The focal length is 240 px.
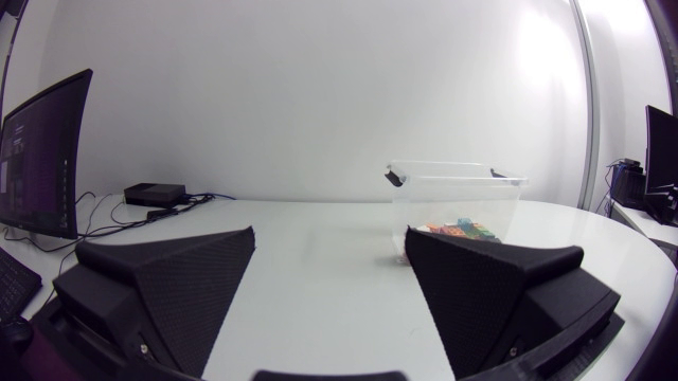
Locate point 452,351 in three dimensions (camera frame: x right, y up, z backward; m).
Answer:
(0.042, -0.061, -0.057)

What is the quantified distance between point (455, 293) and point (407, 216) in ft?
1.152

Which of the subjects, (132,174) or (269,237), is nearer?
(269,237)

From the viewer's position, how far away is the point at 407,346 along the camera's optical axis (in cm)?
22.7

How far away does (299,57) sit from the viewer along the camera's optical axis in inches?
28.46

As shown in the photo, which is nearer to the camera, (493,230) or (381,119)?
(493,230)

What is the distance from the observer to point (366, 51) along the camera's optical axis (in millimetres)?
717

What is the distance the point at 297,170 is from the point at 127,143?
2.598 feet

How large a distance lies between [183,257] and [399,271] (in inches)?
16.36

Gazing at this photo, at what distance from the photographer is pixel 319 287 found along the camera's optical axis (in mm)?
359

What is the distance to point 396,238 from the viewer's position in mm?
469

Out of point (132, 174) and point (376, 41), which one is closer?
point (376, 41)

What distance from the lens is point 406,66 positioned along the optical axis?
28.57 inches

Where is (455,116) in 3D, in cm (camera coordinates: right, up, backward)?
(44.9, 19.9, -75.8)

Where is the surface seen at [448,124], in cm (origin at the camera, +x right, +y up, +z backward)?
(42.3, 17.1, -76.4)

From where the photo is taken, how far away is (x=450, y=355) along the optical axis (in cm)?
5.7

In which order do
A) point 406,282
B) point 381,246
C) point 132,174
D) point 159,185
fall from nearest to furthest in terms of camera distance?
point 406,282 → point 381,246 → point 159,185 → point 132,174

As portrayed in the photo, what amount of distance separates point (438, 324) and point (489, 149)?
930mm

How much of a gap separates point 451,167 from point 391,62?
415mm

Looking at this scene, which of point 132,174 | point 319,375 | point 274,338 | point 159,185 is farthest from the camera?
point 132,174

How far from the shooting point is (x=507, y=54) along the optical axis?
2.291ft

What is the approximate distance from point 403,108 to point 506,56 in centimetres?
55.4

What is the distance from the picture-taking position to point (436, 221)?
0.393 metres
